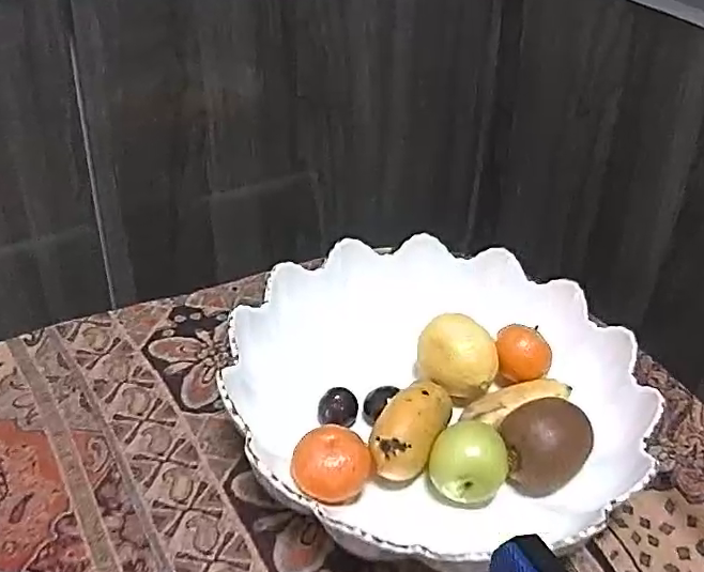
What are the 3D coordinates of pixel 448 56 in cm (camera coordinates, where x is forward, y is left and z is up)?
(67.1, -11.0, 24.5)

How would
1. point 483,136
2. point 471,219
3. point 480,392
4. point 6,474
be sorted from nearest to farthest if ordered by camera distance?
point 6,474 → point 480,392 → point 483,136 → point 471,219

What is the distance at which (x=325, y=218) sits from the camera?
0.701 metres

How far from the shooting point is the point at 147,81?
0.523 meters

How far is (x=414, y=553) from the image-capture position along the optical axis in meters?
0.304

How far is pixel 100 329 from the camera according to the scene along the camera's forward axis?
0.497 meters

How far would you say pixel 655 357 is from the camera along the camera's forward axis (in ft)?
1.963

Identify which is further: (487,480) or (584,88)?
(584,88)

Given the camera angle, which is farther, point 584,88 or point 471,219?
point 471,219

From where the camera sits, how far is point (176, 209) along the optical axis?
60.2 cm

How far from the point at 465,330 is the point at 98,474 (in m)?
0.262

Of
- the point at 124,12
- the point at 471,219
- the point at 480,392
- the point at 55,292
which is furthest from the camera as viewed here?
the point at 471,219

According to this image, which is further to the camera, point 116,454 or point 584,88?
point 584,88

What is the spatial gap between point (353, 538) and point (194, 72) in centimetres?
41.5

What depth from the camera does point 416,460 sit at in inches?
15.02

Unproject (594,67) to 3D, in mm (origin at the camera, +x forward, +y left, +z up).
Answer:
(578, -238, 208)

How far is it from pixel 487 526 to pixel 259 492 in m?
0.143

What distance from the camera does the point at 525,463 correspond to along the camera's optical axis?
15.01 inches

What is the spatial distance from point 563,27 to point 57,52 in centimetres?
46.5

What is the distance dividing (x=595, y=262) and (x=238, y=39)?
16.04 inches

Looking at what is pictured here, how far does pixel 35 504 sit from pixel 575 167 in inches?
22.46

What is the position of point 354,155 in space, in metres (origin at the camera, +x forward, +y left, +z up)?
(0.677, -0.005, 0.135)

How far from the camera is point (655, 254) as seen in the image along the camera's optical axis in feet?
1.887
